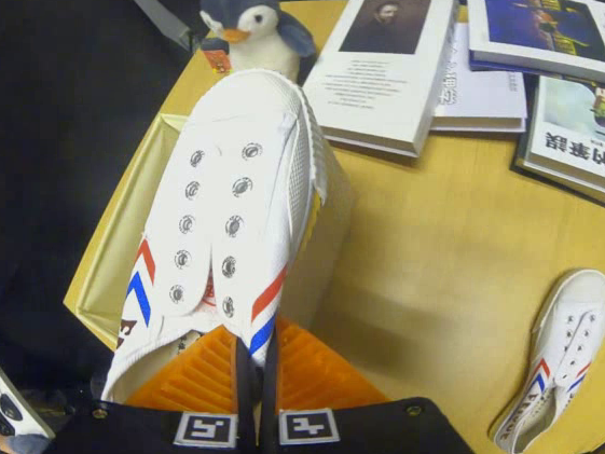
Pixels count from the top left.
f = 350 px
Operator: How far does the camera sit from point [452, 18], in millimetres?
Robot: 356 millimetres.
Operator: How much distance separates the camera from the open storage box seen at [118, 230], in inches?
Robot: 13.4 inches.
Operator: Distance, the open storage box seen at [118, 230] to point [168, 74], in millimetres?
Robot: 846 millimetres.
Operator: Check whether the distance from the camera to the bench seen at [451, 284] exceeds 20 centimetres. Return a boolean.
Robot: True
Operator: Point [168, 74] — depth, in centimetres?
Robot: 94.8 centimetres.
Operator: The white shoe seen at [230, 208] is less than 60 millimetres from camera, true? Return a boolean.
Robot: False
